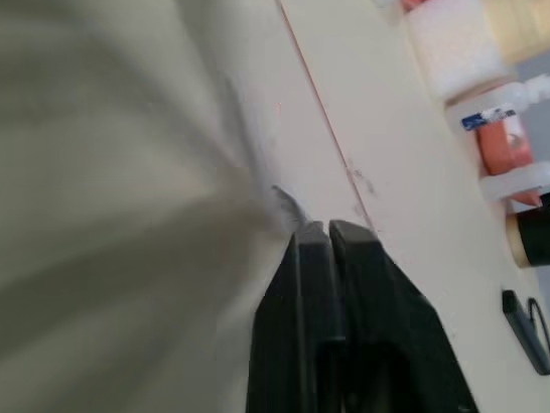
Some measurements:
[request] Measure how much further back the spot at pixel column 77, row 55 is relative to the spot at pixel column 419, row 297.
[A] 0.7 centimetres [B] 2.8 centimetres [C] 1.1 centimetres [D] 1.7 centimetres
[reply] B
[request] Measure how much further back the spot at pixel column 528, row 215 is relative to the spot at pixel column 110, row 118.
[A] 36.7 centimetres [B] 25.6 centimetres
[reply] A
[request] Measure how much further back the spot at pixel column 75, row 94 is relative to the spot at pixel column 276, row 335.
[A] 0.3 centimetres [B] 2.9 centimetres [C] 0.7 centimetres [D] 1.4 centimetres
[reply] B
